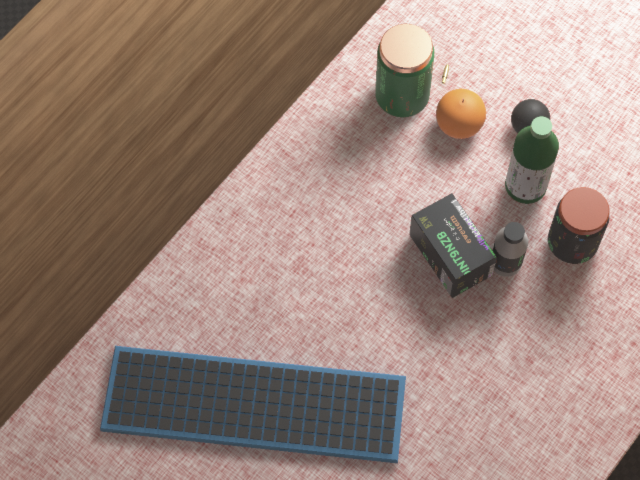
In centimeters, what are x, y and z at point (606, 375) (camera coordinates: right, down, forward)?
(42.3, 20.0, 216.6)

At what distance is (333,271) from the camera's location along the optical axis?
223.8 centimetres

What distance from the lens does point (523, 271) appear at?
7.332ft

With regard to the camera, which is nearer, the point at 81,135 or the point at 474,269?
the point at 474,269

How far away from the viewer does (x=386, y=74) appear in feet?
7.347

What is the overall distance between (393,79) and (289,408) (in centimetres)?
52.5

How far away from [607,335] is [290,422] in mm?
492

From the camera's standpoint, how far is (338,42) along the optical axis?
3.083 m

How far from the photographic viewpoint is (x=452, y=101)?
7.466 ft

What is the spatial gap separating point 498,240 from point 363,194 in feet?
0.802

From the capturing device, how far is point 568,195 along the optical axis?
7.070 ft

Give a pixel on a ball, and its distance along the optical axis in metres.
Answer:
[528, 113], 2.278 metres

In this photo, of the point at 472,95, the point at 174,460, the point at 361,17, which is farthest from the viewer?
the point at 361,17

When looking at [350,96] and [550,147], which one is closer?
[550,147]

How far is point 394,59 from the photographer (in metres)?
2.214

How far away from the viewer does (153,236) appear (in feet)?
9.397

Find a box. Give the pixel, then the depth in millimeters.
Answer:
[452,245], 2173 millimeters

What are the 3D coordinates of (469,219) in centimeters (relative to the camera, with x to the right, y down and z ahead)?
(22.3, -3.1, 219.0)

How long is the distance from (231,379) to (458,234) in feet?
1.307
